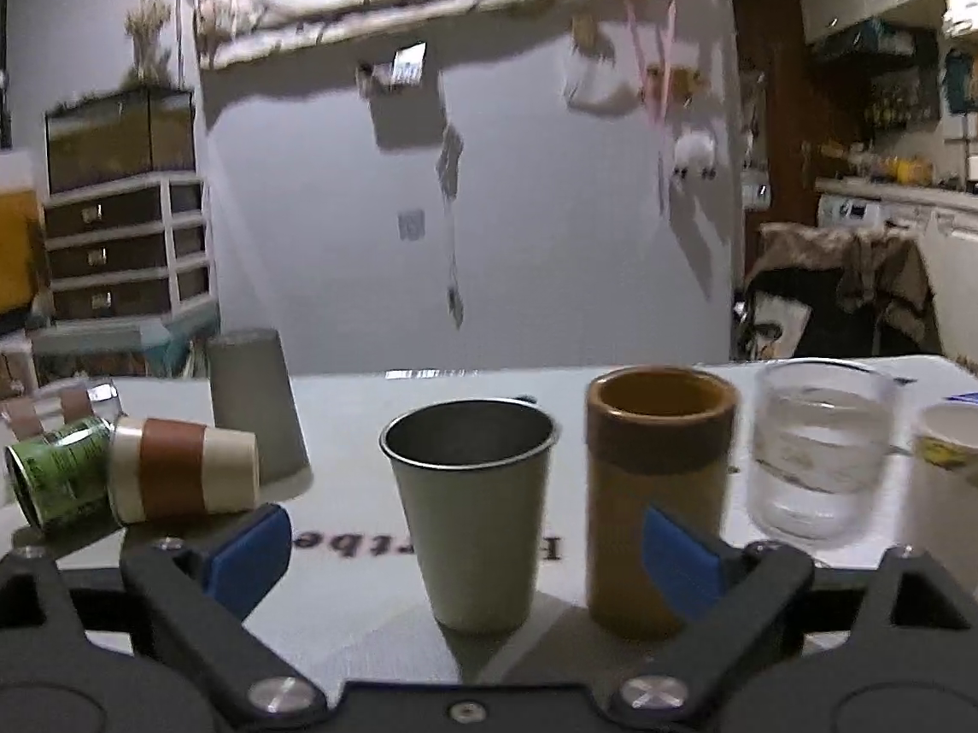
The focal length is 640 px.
For this image, determine the depth of the white mug at pixel (969, 449). In centimetres, please.

22.3 cm.

What is the depth value of the grey cup at pixel (248, 376), in centimetres?

47.4 cm.

Kindly provide the distance between the tan cup at pixel (661, 426) and the grey cup at pixel (248, 376). In centimetres, please.

33.6 cm.

